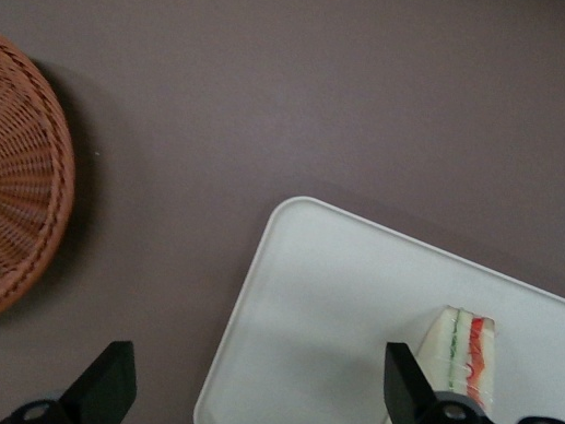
<question>In this picture, how far from the camera is the spot at (508, 39)?</question>
<answer>approximately 38.8cm</answer>
<question>What depth does the camera see the spot at (496, 285) at?</question>
<answer>approximately 39.1cm</answer>
<question>Kindly provide the distance between the spot at (496, 285) and the spot at (421, 184).</question>
<answer>approximately 11.9cm</answer>
<question>Does the spot at (318, 42) lie beyond 80cm of the camera? Yes or no?</question>
<answer>no</answer>
<question>What's the camera's distance to the spot at (421, 184)?</question>
<answer>approximately 39.9cm</answer>
<question>Give me the range from the camera to the spot at (74, 258).</question>
<answer>approximately 43.7cm</answer>
<question>Report the depth value at the spot at (34, 258).</question>
<answer>approximately 38.0cm</answer>
<question>Please give distance of the spot at (318, 42) from the spot at (508, 39).</question>
<answer>approximately 17.8cm</answer>
